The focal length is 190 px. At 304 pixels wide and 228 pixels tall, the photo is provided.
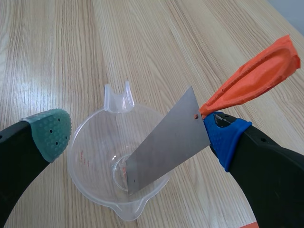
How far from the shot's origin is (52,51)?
33.8cm

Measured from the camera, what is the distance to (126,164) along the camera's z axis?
0.234 meters

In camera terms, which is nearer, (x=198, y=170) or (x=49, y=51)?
(x=198, y=170)

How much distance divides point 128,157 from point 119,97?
3.06 inches

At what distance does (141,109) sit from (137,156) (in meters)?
0.057

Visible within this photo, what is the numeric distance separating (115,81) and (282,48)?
25.8cm

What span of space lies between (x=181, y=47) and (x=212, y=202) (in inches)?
10.39

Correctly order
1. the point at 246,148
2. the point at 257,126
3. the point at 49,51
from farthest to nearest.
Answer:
the point at 49,51 → the point at 257,126 → the point at 246,148

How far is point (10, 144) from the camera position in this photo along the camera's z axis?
0.075 m

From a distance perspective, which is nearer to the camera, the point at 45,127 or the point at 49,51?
the point at 45,127

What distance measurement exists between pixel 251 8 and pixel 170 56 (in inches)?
9.69

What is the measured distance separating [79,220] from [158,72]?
237 millimetres

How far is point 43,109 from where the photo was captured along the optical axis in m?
0.277

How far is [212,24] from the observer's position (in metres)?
0.385

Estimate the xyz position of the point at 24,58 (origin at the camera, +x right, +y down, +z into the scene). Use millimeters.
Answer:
(-233, -96, 328)

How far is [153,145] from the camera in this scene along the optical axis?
175 millimetres

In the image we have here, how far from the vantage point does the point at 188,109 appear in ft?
0.420

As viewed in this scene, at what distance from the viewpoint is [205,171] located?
236 millimetres

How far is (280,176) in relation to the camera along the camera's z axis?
0.221ft

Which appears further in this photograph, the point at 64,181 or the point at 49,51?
the point at 49,51

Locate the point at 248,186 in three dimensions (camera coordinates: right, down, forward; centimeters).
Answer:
(4.4, 3.5, 8.6)

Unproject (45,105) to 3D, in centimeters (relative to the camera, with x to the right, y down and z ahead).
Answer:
(-16.7, -1.1, 28.1)

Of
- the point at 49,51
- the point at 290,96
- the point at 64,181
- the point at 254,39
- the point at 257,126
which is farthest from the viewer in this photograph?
the point at 254,39
